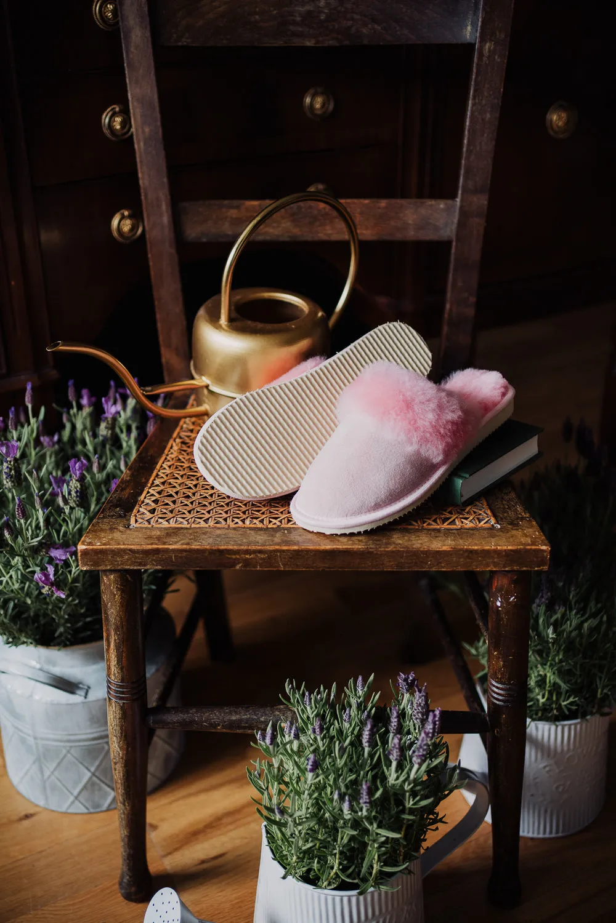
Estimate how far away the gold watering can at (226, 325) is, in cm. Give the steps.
Opposite edges: (49, 350), (355, 225)
Real size parallel to the image plane ≈ 34.4 cm
Apparent size = √((355 − 49)² + (350 − 225)²) = 331 px
Focal length ≈ 910 px
Depth = focal length × real size / apparent size = 910 × 34.4 / 331 = 94.6 cm
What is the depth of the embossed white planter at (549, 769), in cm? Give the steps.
Opposite edges: (459, 763), (606, 763)
Real size parallel to the image plane ≈ 16.4 cm
Apparent size = 606 − 459 = 147 px
Depth = focal length × real size / apparent size = 910 × 16.4 / 147 = 101.5 cm
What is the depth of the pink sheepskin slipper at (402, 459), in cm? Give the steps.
Opposite edges: (308, 531), (474, 368)
Real size parallel to the image plane ≈ 20.5 cm
Apparent size = √((474 − 308)² + (531 − 368)²) = 233 px
Depth = focal length × real size / apparent size = 910 × 20.5 / 233 = 80.1 cm
